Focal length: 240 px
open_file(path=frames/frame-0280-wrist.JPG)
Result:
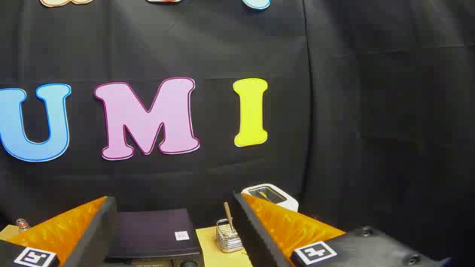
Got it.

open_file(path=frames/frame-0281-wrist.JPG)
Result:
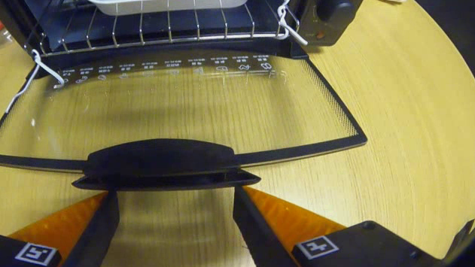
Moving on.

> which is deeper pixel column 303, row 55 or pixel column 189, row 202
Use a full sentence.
Comparing pixel column 189, row 202 and pixel column 303, row 55, the more distant object is pixel column 303, row 55.
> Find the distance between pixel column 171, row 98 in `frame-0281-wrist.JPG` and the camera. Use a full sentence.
Pixel column 171, row 98 in `frame-0281-wrist.JPG` is at a depth of 19.1 centimeters.
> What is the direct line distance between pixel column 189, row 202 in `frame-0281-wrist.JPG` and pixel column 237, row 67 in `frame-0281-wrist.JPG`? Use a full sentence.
The direct distance between pixel column 189, row 202 in `frame-0281-wrist.JPG` and pixel column 237, row 67 in `frame-0281-wrist.JPG` works out to 14.2 centimeters.
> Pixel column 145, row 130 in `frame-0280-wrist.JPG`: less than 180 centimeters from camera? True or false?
True
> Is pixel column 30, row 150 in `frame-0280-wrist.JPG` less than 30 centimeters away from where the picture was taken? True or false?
False
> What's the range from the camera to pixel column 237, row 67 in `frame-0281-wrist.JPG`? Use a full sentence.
Judging by eye, pixel column 237, row 67 in `frame-0281-wrist.JPG` is 21.9 centimeters from the camera.
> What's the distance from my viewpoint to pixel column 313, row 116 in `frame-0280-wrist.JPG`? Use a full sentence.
Judging by eye, pixel column 313, row 116 in `frame-0280-wrist.JPG` is 110.1 centimeters from the camera.
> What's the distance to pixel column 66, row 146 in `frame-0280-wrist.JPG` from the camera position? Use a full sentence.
Pixel column 66, row 146 in `frame-0280-wrist.JPG` sits 67.5 centimeters from the camera.
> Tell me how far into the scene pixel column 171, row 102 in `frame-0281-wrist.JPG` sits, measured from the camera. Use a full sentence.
The camera depth at pixel column 171, row 102 in `frame-0281-wrist.JPG` is 18.9 centimeters.
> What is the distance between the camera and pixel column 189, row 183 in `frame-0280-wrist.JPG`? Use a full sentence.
The distance from the camera to pixel column 189, row 183 in `frame-0280-wrist.JPG` is 90.1 centimeters.
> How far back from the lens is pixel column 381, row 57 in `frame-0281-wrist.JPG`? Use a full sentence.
Judging by eye, pixel column 381, row 57 in `frame-0281-wrist.JPG` is 26.3 centimeters from the camera.
